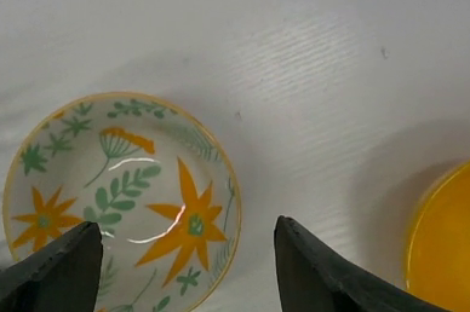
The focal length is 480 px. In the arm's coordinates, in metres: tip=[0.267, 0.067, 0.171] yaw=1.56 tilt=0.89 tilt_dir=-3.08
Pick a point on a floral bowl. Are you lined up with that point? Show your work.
Floral bowl: at (122, 161)
Going straight down, the gripper lands at: (213, 206)
Gap right in the image ~ -0.055 m
Gap up in the image ~ 0.025 m
Image right, in the arm's axes = (cos(yaw), sin(yaw)) = (cos(1.56), sin(1.56)) = (0.011, 1.000)
Image up, in the arm's axes = (-sin(yaw), cos(yaw)) = (-1.000, 0.011)
Move = gap right * image right + gap up * image up = -0.055 * (0.011, 1.000) + 0.025 * (-1.000, 0.011) = (-0.026, -0.055) m
Goal = tip + move = (0.267, 0.067) + (-0.026, -0.055) = (0.241, 0.012) m
Distance to move = sqrt((-0.026)**2 + (-0.055)**2) = 0.061 m
Lined up (within 0.02 m)? 0.061 >= 0.02, so no
